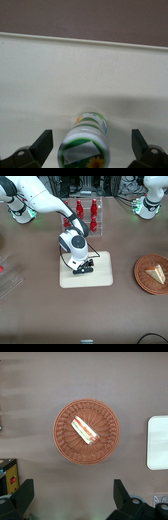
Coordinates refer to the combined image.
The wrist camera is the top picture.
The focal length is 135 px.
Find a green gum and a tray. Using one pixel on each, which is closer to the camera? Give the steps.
Green gum: at (85, 150), depth ≈ 13.7 cm
Tray: at (134, 87), depth ≈ 21.6 cm
Comparison: 13.7 < 21.6
Answer: green gum
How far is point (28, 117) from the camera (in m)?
0.221
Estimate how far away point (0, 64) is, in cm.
21.5
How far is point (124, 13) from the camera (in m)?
0.209
